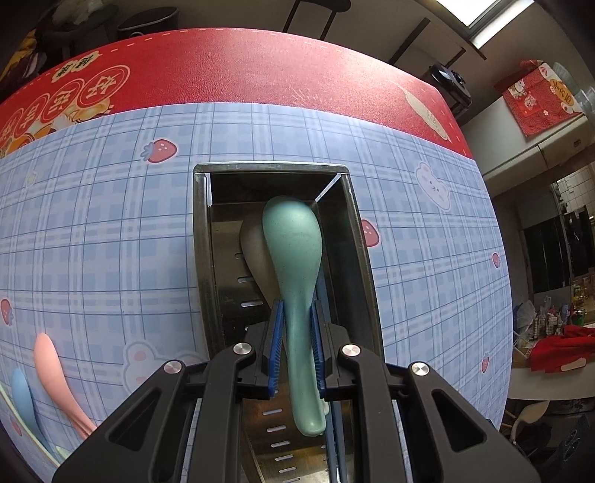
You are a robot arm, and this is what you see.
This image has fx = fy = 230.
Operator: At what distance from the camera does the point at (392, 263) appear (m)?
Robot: 0.186 meters.
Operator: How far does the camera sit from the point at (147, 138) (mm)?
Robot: 146 millimeters.
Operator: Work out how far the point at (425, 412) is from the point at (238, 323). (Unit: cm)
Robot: 11.9 centimeters.
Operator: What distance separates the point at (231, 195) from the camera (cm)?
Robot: 14.1 centimeters.
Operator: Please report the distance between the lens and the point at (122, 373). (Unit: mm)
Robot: 103 millimeters.
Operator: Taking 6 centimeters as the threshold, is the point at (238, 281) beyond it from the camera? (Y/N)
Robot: Y.
